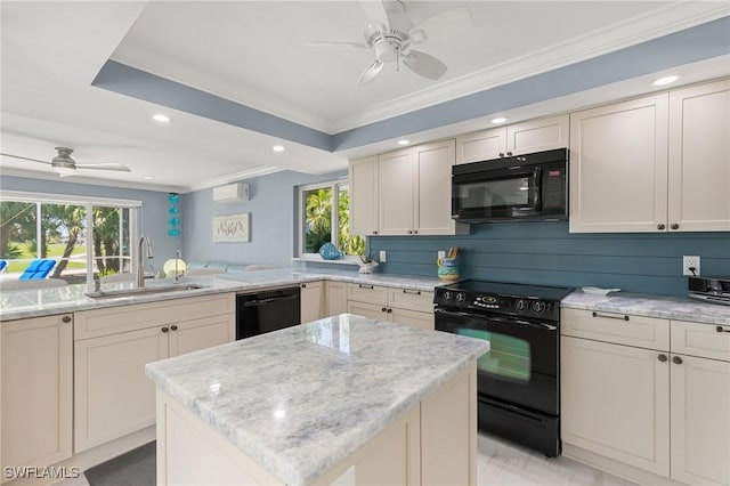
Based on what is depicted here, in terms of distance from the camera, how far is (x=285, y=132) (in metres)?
3.04

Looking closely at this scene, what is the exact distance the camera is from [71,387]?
6.35ft

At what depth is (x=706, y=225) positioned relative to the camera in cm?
189

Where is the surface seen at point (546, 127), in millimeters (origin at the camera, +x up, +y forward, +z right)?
(822, 2393, 1292)

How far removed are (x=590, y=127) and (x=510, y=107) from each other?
0.53 meters

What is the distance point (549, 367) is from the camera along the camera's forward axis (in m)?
2.08

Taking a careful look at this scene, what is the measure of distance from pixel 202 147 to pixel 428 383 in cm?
329

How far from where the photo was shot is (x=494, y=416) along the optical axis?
227 cm

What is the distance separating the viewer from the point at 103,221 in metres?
6.21

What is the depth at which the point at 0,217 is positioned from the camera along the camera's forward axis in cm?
530

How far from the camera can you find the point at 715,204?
1870 millimetres

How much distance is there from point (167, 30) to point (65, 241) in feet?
19.1

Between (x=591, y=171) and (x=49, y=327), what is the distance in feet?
11.2

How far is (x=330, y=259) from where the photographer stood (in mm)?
4230

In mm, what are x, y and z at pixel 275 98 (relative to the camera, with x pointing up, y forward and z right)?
(1218, 2844, -756)

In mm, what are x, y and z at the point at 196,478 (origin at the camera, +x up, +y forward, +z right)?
(-614, 878, -438)

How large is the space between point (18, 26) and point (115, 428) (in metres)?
2.20

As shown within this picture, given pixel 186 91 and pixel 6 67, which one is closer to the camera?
pixel 6 67

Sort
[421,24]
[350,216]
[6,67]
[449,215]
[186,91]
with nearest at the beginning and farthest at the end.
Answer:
[421,24], [6,67], [186,91], [449,215], [350,216]

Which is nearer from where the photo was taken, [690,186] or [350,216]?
[690,186]

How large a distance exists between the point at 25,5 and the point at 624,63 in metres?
2.88

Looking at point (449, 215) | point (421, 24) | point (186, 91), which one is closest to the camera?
point (421, 24)

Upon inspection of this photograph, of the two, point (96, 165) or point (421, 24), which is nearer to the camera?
point (421, 24)
